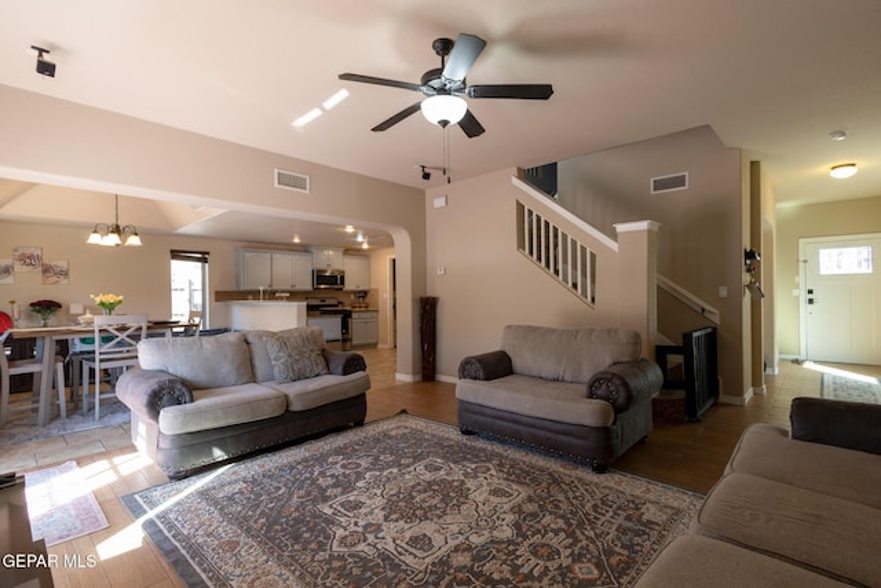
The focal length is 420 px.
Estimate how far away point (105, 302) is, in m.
4.95
